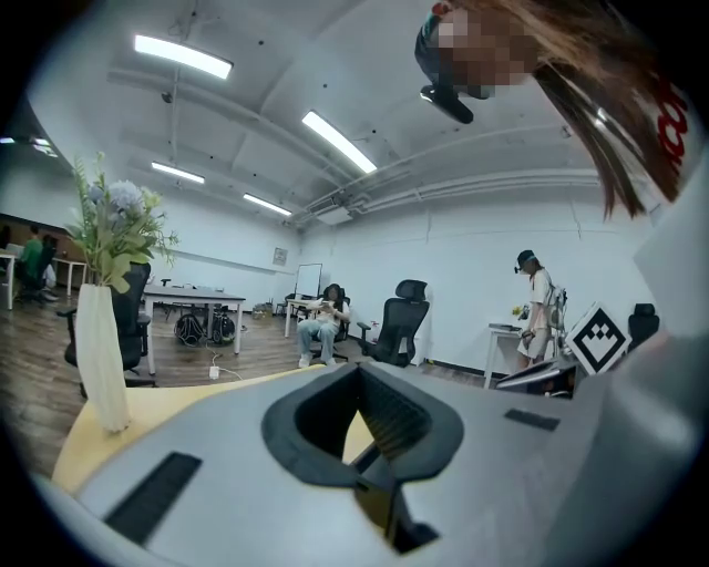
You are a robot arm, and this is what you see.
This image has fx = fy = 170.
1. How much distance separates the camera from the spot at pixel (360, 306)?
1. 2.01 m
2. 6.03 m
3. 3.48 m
3.
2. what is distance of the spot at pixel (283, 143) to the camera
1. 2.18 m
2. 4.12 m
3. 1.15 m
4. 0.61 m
1.
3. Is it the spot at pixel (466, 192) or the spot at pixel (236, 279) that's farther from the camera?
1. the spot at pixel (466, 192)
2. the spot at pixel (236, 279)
2.
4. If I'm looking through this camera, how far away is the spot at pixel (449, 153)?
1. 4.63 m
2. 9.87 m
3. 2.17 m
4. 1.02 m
3.
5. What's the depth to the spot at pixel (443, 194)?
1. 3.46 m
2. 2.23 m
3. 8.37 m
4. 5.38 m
2.
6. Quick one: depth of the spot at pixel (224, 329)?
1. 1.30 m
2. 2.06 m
2.
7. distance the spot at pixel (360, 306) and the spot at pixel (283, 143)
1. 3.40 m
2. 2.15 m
1.
